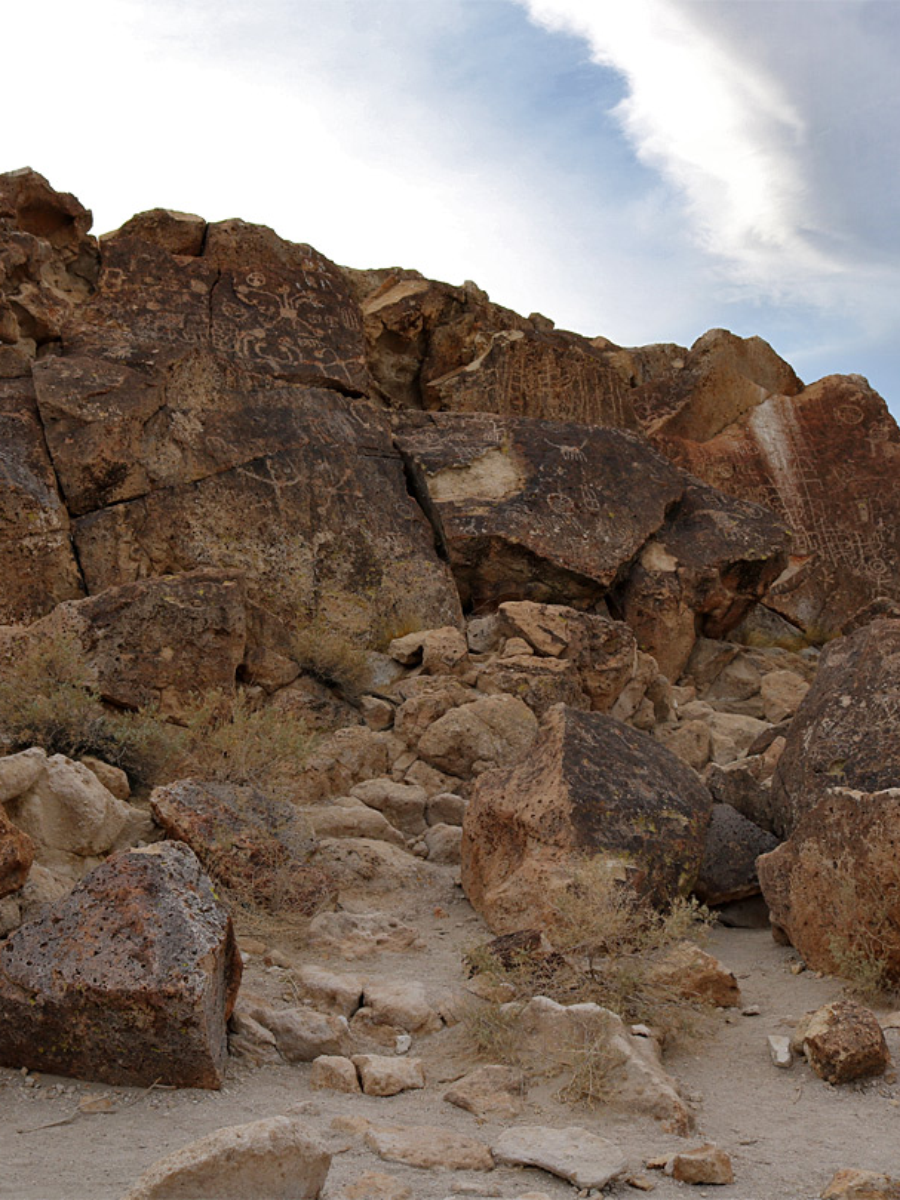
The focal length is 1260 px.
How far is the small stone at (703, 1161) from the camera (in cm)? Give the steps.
Edge pixels: (665, 1168), (733, 1171)
True size: about 16.0 cm
Size in pixels = sqrt((733 - 665)^2 + (1171 - 1168)^2) = 68 px
Distance from the camera = focal length * true size / size in pixels = 1260 * 16.0 / 68 = 296.5 cm
